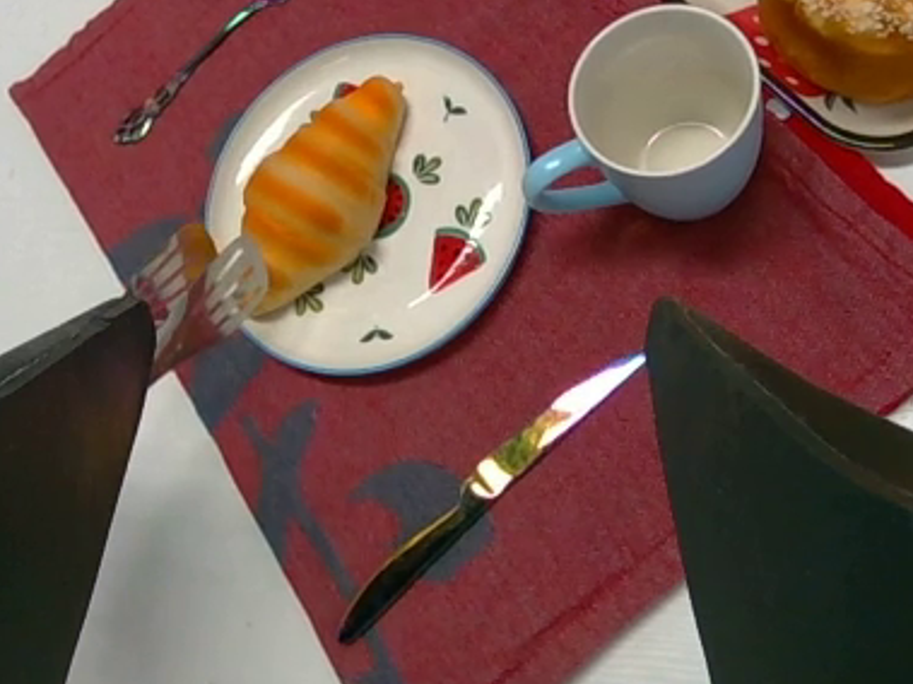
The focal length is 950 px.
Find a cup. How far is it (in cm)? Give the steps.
Position in the image: (663, 85)
Endpoints: (639, 205), (652, 8)
Apparent size = √((652 - 639)² + (205 - 8)²) = 197 px
True size ≈ 9.0 cm
Distance from the camera = focal length · true size / apparent size = 950 · 9.0 / 197 = 43.4 cm
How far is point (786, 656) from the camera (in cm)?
9.5
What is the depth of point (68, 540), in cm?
11.7
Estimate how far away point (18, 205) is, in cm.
66.9
